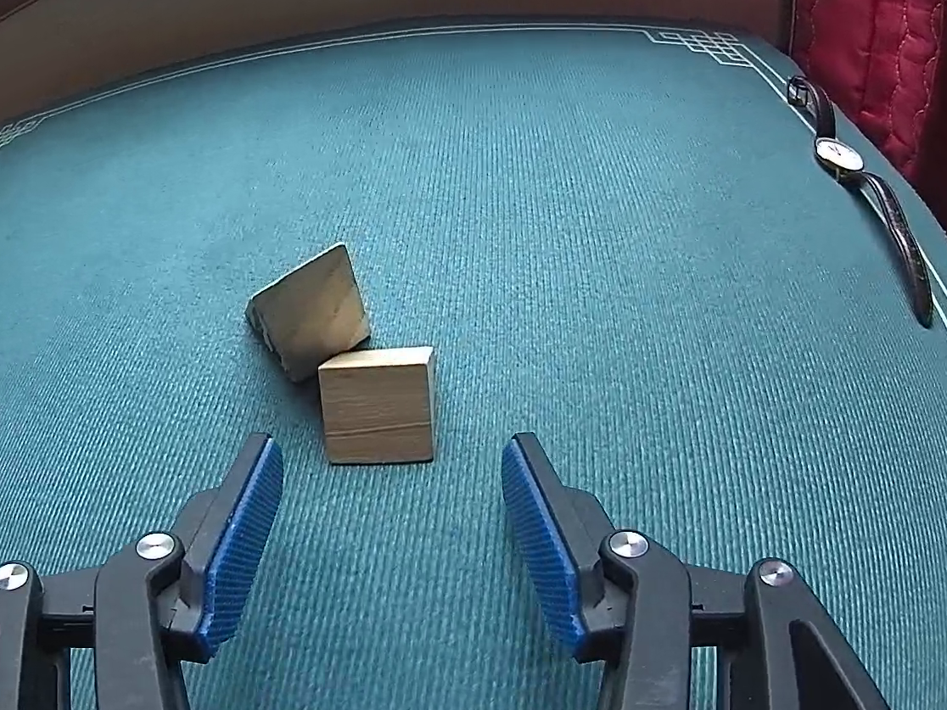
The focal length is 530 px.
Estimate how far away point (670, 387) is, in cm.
13.7
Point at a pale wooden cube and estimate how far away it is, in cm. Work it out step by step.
Position in the image: (376, 394)
Endpoints: (375, 350), (381, 462)
Span in the image = sqrt((381 - 375)^2 + (462 - 350)^2) = 112 px
Physical span: about 3.1 cm
Distance = focal length * physical span / span in the image = 530 * 3.1 / 112 = 14.7 cm
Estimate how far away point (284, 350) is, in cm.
14.7
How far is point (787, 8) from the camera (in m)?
0.258
